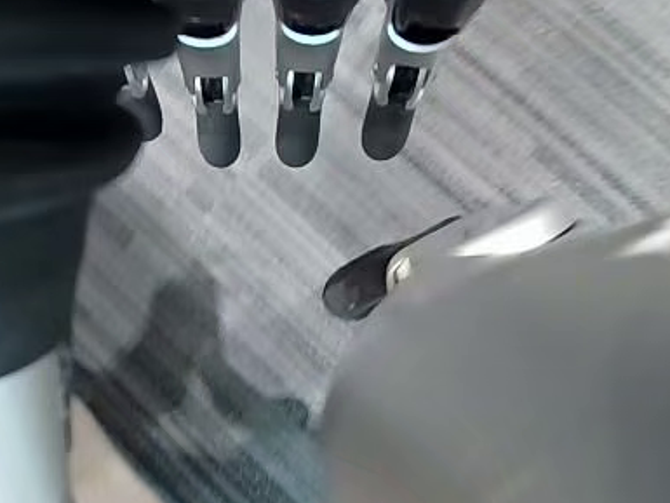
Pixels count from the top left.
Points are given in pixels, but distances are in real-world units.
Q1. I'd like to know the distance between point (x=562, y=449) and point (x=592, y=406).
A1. 1.2 centimeters

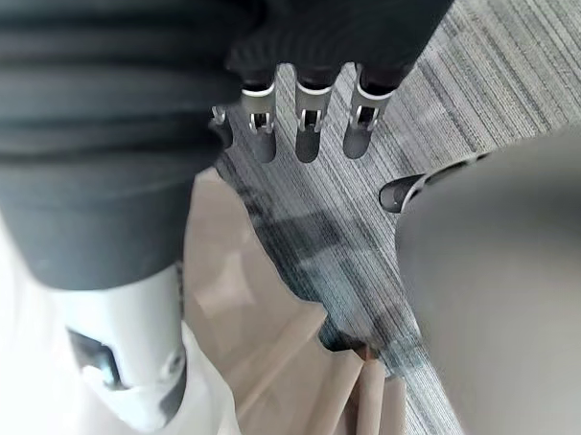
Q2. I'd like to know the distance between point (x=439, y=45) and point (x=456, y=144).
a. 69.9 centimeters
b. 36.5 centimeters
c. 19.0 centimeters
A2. c. 19.0 centimeters

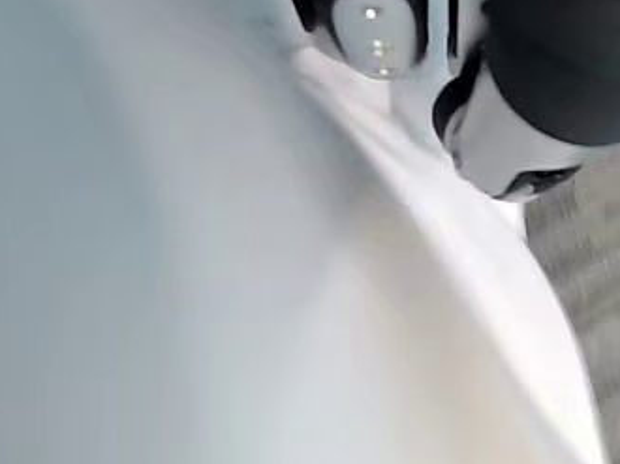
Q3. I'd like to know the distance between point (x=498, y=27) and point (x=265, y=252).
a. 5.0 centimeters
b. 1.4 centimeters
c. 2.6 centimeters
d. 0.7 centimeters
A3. a. 5.0 centimeters

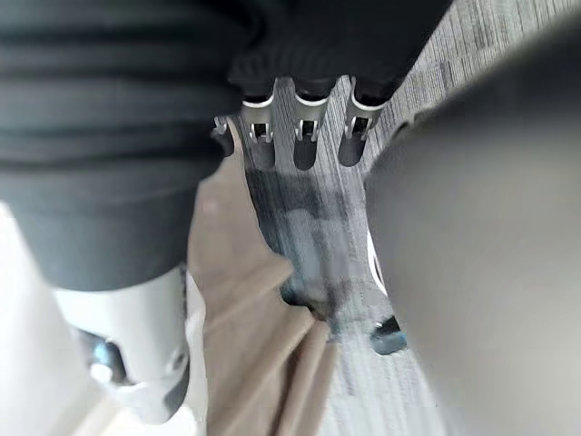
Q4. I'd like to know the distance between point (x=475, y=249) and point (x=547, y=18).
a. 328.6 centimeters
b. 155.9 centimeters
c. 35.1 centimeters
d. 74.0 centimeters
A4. d. 74.0 centimeters

